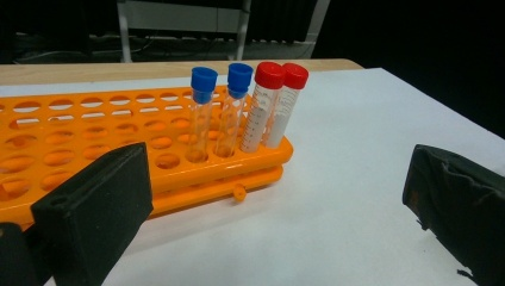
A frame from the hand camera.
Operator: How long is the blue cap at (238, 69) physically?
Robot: 2.3 cm
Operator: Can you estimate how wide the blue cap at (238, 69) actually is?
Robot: 1.5 cm
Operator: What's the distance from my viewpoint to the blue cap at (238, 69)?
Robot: 17.1 cm
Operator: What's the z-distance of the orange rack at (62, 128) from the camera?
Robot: 19.8 cm
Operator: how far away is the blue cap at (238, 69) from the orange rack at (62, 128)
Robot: 14.5 cm
